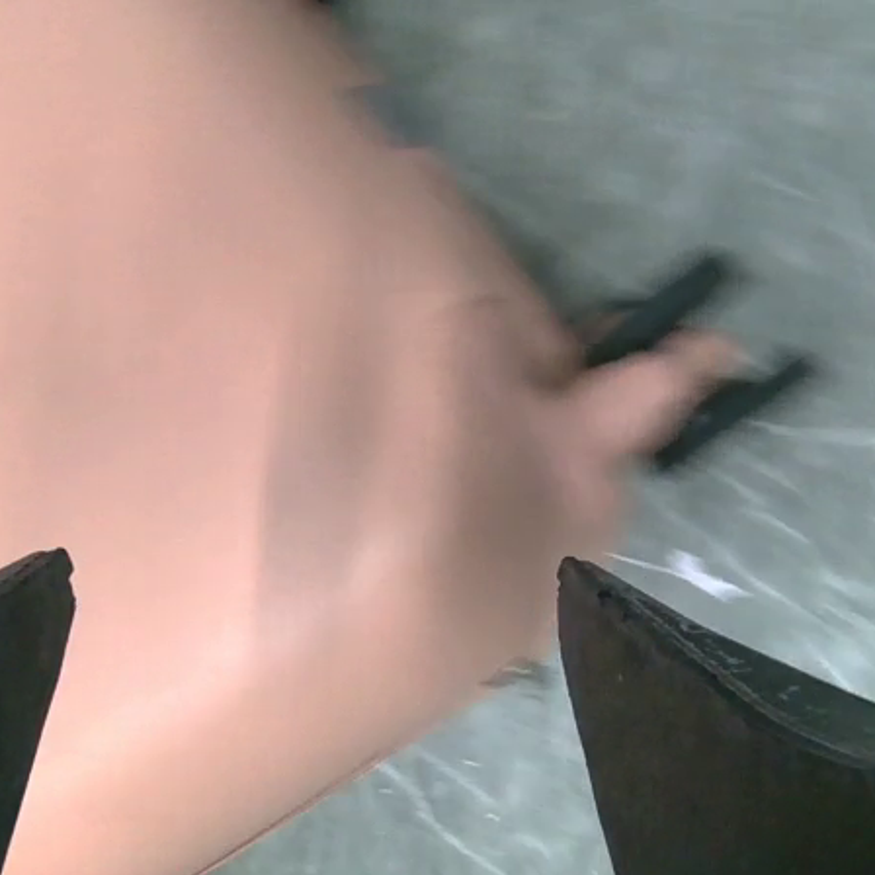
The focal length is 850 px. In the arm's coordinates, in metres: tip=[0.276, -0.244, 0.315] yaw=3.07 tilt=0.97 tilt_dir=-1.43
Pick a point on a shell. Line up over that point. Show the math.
Shell: pixel (8, 352)
Where the gripper would land: (406, 554)
Offset right in the picture: about -0.125 m
Offset up in the picture: about 0.058 m
Picture right, in the arm's axes = (cos(yaw), sin(yaw)) = (cos(3.07), sin(3.07)) = (-0.997, 0.072)
Picture up, in the arm's axes = (-sin(yaw), cos(yaw)) = (-0.072, -0.997)
Move = offset right * picture right + offset up * picture up = -0.125 * (-0.997, 0.072) + 0.058 * (-0.072, -0.997) = (0.120, -0.067) m
Goal = tip + move = (0.276, -0.244) + (0.120, -0.067) = (0.396, -0.311) m
Length of the move = sqrt(0.120^2 + (-0.067)^2) = 0.137 m
Lined up before moving (within 0.02 m)? 0.137 >= 0.02, so no
